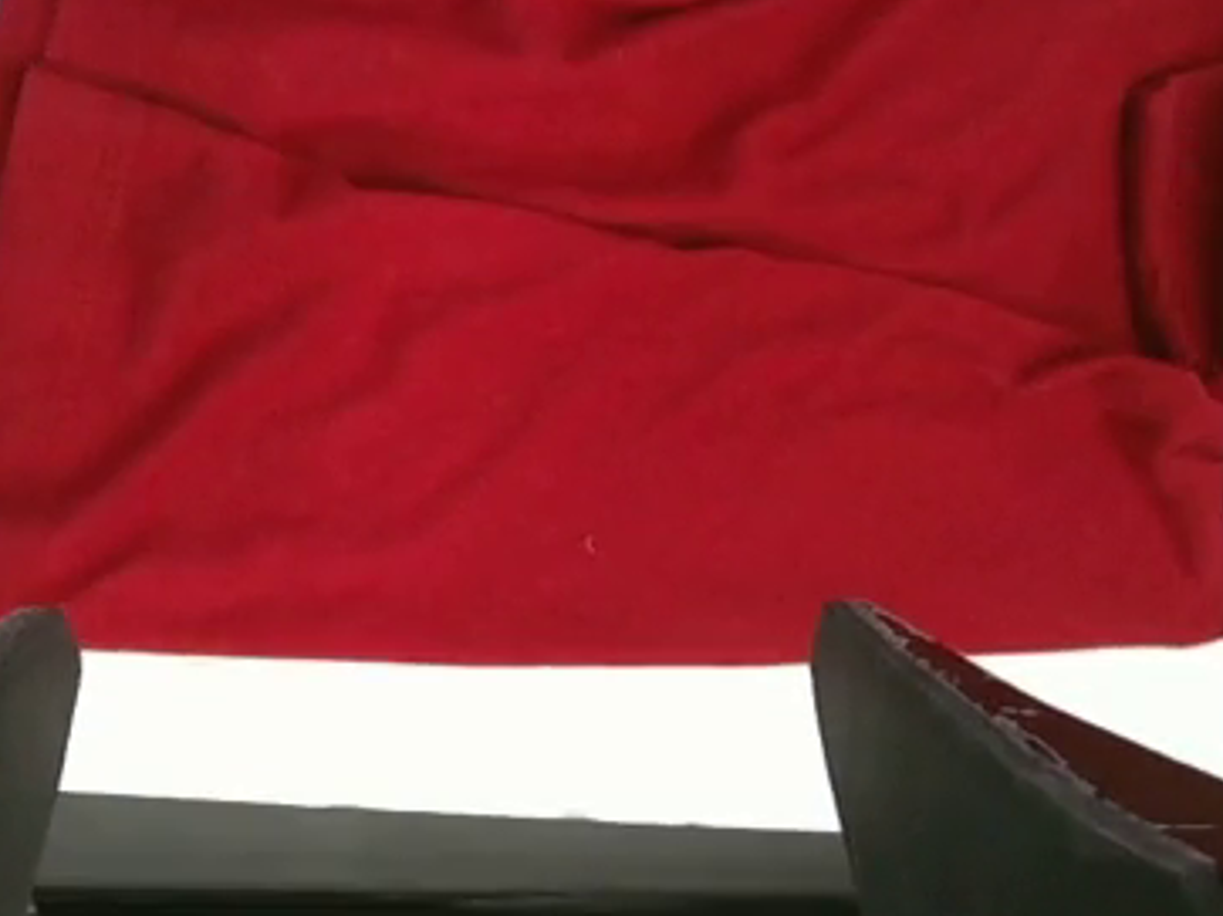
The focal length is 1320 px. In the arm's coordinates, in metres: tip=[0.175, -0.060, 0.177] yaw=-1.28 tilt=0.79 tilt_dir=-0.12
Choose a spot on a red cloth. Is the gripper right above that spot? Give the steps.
Red cloth: pixel (640, 153)
Spot straight below the gripper: (179, 435)
Gap right in the image ≈ 0.117 m
Gap up in the image ≈ 0.064 m
Image right, in the arm's axes = (cos(yaw), sin(yaw)) = (cos(-1.28), sin(-1.28)) = (0.287, -0.958)
Image up, in the arm's axes = (-sin(yaw), cos(yaw)) = (0.958, 0.287)
Move = gap right · image right + gap up · image up = 0.117 · (0.287, -0.958) + 0.064 · (0.958, 0.287) = (0.095, -0.094) m
Target = tip + move = (0.175, -0.060) + (0.095, -0.094) = (0.270, -0.154) m
Distance to move = √(0.095² + (-0.094)²) = 0.134 m
Lined up (within 0.02 m)? 0.134 ≥ 0.02, so no
